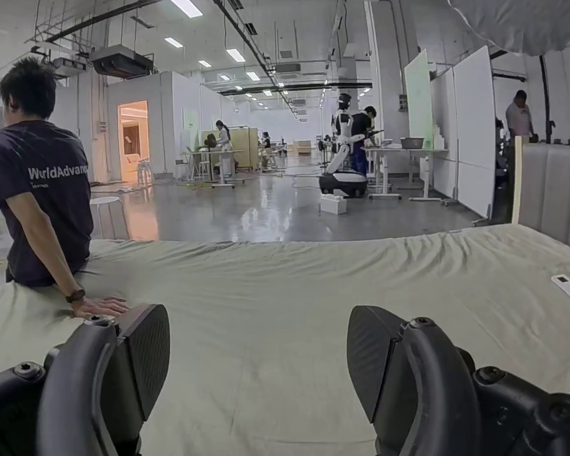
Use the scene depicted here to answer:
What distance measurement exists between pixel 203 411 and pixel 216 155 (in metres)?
6.398

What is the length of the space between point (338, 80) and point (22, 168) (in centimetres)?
732.2

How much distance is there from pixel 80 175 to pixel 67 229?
17.7 cm

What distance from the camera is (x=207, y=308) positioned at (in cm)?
62.6

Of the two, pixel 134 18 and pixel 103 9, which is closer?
pixel 103 9

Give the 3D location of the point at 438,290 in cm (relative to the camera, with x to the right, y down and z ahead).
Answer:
(38.8, 16.9, 63.7)

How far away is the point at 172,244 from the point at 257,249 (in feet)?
1.149

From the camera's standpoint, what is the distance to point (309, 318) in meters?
0.589

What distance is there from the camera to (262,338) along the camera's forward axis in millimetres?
525

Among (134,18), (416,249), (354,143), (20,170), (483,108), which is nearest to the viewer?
(20,170)

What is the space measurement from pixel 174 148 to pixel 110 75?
2.719 metres

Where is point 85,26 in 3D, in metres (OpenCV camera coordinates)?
(-4.139, -4.078, 3.676)

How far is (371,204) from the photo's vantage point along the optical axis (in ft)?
12.122

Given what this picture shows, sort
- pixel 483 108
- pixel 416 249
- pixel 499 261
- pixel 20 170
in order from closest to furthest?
1. pixel 20 170
2. pixel 499 261
3. pixel 416 249
4. pixel 483 108

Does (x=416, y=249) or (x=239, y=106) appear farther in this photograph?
(x=239, y=106)

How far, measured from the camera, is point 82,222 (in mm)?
751

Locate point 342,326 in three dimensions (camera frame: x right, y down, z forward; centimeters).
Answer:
(11.9, 20.5, 55.4)

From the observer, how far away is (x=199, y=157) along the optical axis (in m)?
6.426

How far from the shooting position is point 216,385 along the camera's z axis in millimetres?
402

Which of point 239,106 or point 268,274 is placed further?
point 239,106

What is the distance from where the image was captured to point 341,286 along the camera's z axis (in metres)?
0.717

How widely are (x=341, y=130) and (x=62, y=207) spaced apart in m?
3.744

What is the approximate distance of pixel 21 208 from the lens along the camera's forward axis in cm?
48.7
